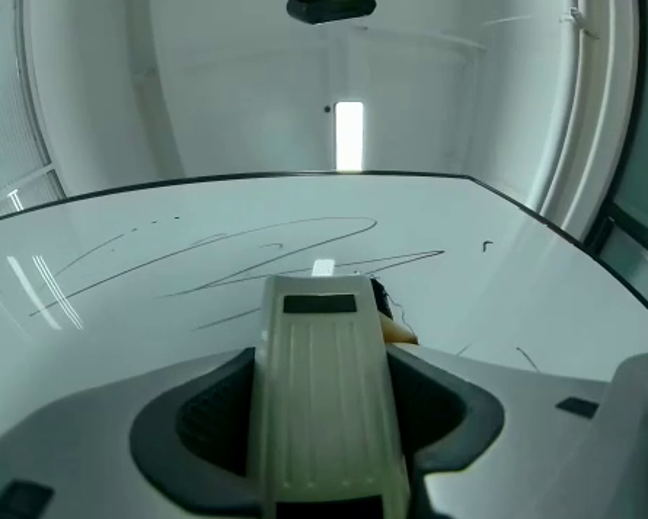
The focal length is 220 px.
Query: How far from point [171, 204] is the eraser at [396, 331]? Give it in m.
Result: 0.275 meters.
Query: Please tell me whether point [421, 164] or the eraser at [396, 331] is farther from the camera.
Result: Point [421, 164].
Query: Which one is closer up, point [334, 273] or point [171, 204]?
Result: Point [334, 273].
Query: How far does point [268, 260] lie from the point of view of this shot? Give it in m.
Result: 0.172 meters.
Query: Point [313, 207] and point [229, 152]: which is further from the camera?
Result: Point [229, 152].
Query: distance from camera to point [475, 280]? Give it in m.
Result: 0.171 meters.
